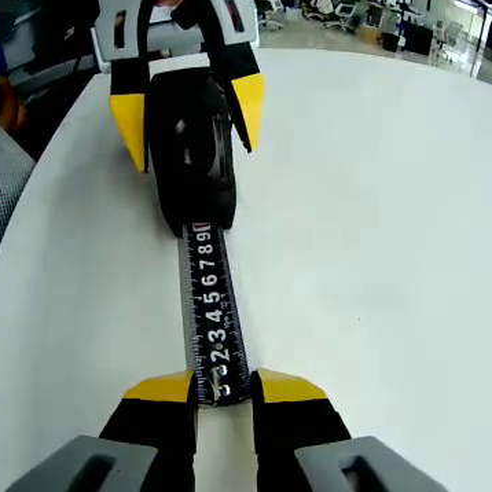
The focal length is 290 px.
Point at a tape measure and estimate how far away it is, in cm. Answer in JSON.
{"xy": [213, 318], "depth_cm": 13.5}
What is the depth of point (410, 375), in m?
0.11
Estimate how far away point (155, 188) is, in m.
0.21
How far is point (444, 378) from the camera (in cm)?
10.7
